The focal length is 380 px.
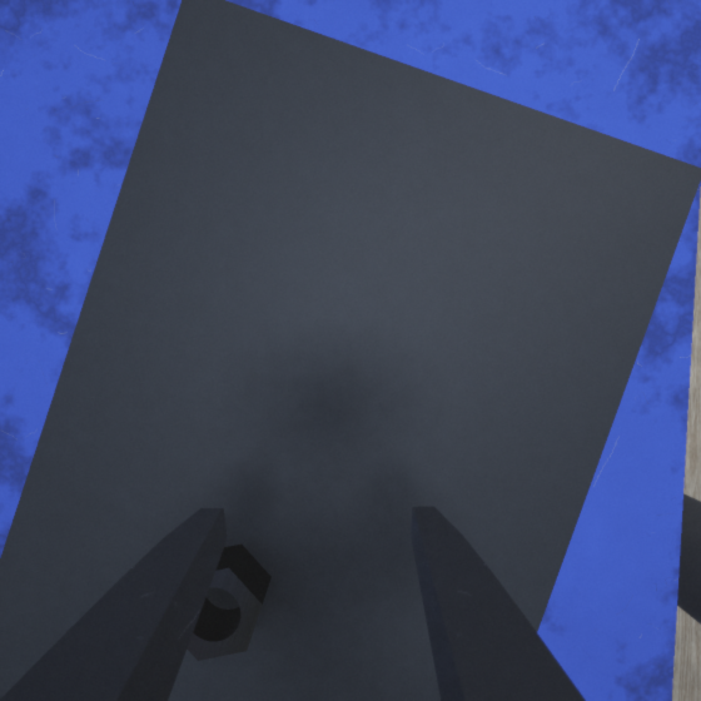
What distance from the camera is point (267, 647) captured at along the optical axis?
19.1 cm

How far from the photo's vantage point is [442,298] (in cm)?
18.7

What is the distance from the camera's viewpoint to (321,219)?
0.611 ft

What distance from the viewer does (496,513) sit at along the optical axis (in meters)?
0.190

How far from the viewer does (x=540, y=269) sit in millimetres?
187

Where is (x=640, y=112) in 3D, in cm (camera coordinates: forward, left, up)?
(18.6, -14.1, 11.6)

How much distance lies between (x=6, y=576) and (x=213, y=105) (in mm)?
253

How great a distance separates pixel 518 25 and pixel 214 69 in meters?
0.148

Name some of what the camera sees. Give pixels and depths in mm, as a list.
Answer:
- nut (223, 622): 182 mm

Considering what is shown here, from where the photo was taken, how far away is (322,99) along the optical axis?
185mm

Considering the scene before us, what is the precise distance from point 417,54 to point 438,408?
0.172 m

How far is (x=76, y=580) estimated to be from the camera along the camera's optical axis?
0.190 metres

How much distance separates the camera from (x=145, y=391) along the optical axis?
188mm

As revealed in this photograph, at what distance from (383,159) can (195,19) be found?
11.2 centimetres

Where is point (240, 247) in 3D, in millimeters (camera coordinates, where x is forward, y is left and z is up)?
(186, 53, 50)
